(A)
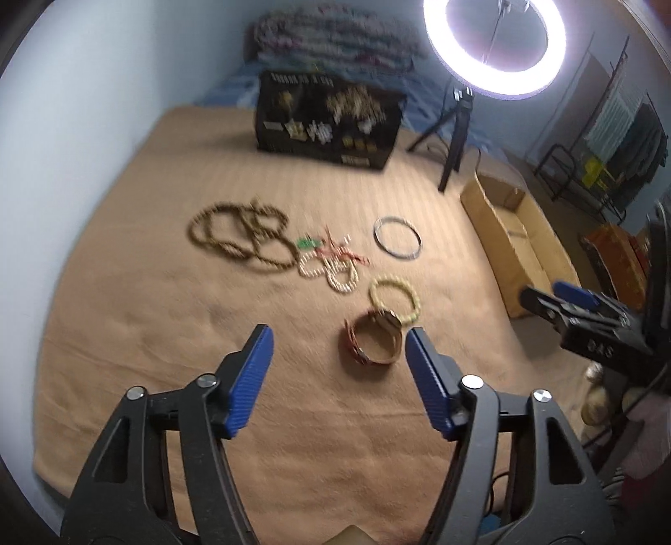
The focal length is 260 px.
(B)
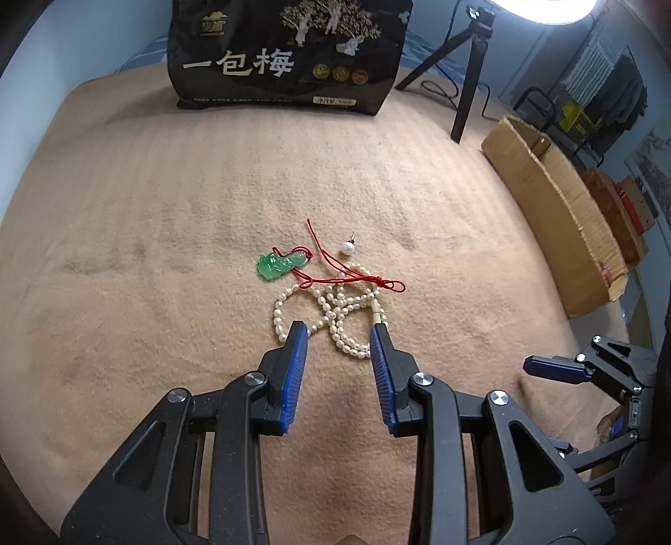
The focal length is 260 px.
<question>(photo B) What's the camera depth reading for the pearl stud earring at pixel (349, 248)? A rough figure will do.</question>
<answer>approximately 0.17 m</answer>
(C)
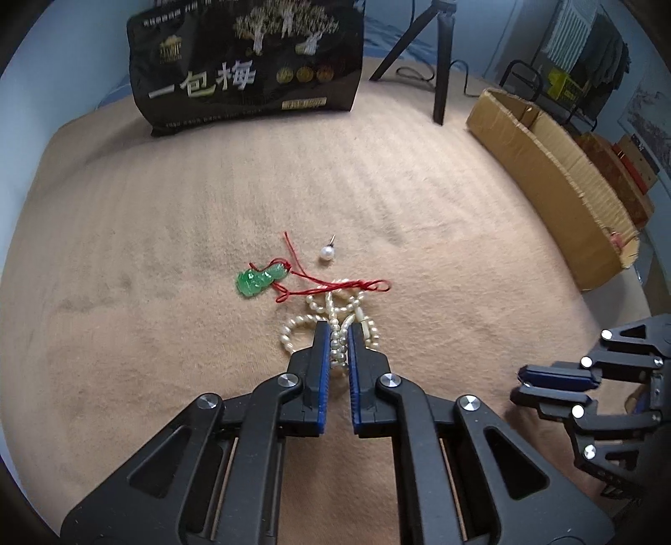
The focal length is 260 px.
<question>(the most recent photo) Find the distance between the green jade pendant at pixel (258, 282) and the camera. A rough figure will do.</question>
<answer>approximately 0.15 m</answer>
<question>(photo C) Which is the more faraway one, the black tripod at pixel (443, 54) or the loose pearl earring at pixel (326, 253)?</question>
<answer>the black tripod</answer>
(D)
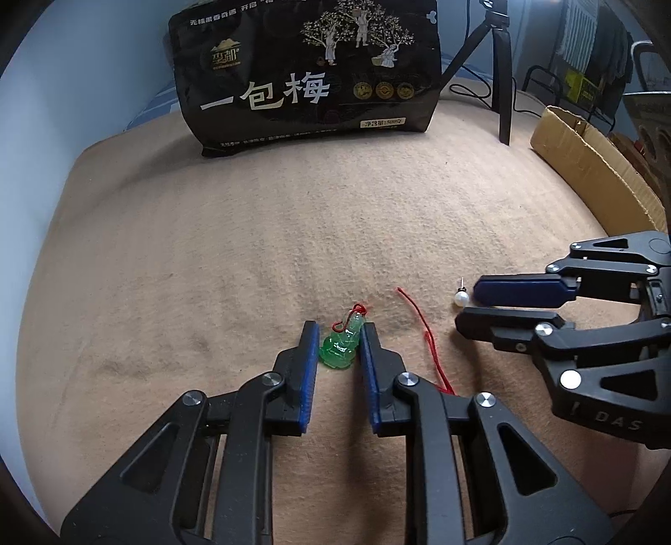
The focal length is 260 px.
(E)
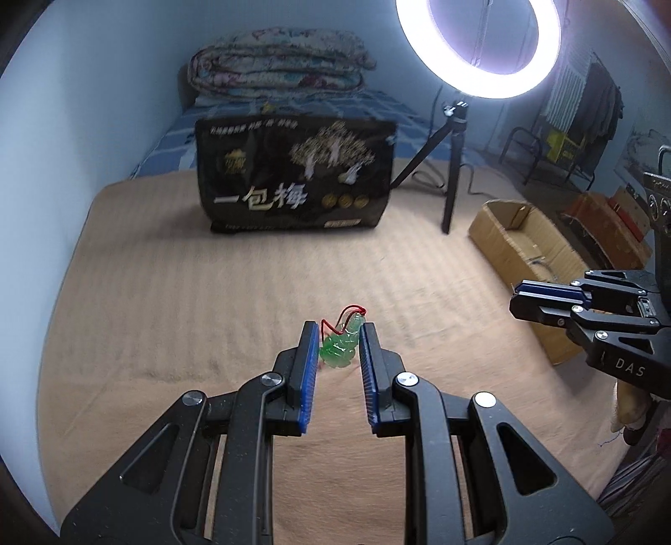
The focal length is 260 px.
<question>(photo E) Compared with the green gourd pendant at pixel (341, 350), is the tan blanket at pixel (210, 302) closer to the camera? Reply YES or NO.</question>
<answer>NO</answer>
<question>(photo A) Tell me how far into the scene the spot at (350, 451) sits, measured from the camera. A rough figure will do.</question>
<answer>approximately 0.19 m</answer>
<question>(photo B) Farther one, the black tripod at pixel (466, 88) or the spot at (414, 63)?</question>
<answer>the spot at (414, 63)</answer>
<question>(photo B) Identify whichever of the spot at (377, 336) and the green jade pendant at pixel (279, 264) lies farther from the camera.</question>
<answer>the green jade pendant at pixel (279, 264)</answer>
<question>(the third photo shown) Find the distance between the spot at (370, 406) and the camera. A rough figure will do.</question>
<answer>approximately 0.07 m</answer>
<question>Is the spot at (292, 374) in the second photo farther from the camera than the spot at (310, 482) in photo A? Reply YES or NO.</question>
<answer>NO</answer>
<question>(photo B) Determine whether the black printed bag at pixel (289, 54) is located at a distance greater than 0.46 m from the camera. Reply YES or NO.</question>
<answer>NO</answer>
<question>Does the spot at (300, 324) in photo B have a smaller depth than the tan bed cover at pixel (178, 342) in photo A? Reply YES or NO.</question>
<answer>YES</answer>
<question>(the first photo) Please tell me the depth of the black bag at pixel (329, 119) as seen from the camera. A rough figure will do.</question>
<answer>approximately 0.37 m</answer>
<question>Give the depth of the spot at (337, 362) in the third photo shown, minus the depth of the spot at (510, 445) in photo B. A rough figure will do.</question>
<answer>0.09 m</answer>
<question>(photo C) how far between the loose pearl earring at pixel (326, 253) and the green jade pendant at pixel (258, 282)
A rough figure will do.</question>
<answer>approximately 0.04 m</answer>
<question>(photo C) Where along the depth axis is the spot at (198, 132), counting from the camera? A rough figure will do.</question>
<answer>approximately 0.21 m</answer>
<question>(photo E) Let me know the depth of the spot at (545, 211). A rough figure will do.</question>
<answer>approximately 1.29 m</answer>
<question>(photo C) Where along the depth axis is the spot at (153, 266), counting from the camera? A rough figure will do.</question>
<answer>approximately 0.14 m</answer>
